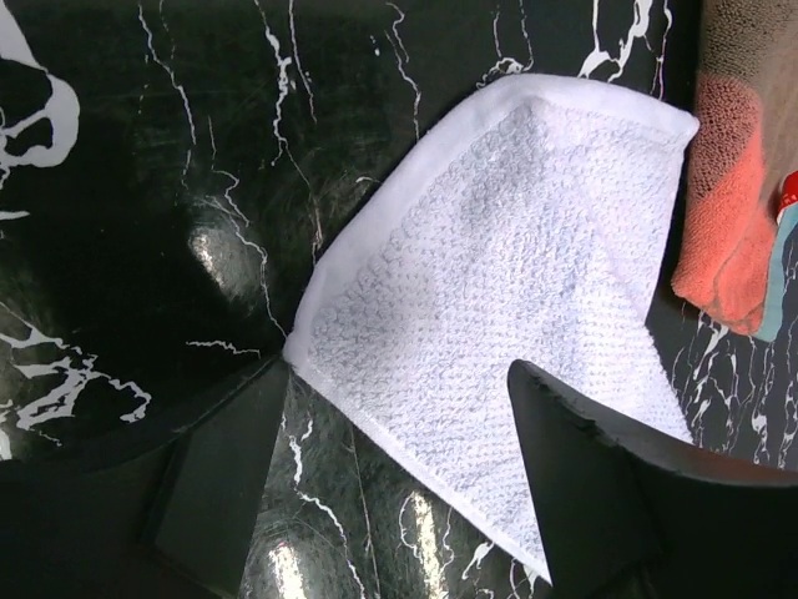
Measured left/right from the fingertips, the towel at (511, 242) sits 4.3cm to the right.
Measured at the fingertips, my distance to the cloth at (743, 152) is 19.4cm.
